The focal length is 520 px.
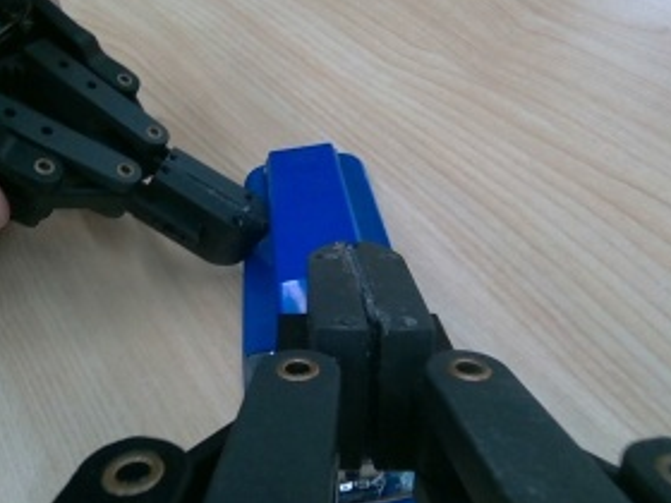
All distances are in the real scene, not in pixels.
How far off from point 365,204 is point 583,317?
0.272 feet

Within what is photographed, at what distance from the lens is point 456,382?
0.070 m

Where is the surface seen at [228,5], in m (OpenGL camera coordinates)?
(-0.062, 0.143, -0.302)

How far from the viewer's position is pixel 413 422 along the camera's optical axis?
0.079 m

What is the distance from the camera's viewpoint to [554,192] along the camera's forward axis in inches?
8.16

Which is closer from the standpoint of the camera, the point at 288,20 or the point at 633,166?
the point at 633,166

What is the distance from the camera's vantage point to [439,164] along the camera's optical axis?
21.9 cm

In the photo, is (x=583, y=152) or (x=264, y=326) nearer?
(x=264, y=326)

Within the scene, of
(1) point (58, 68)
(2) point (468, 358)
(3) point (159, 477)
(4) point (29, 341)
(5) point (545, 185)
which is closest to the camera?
(3) point (159, 477)

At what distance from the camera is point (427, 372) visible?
0.072 metres

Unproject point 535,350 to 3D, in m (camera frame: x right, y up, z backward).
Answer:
(0.064, -0.032, -0.169)

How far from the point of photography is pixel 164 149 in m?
0.166

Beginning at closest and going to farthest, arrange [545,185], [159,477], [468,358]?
[159,477], [468,358], [545,185]

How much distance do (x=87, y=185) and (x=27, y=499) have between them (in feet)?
0.314

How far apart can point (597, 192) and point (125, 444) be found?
0.199m

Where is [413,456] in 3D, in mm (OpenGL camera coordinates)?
(12, -31, -80)

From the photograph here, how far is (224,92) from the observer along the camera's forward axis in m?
0.256

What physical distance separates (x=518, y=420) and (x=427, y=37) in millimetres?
249

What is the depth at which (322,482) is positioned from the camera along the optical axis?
0.051 meters

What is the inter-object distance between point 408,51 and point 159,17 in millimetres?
147

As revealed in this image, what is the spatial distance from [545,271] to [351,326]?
0.129m

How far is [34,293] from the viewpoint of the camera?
0.192 m

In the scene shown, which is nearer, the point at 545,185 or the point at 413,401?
the point at 413,401
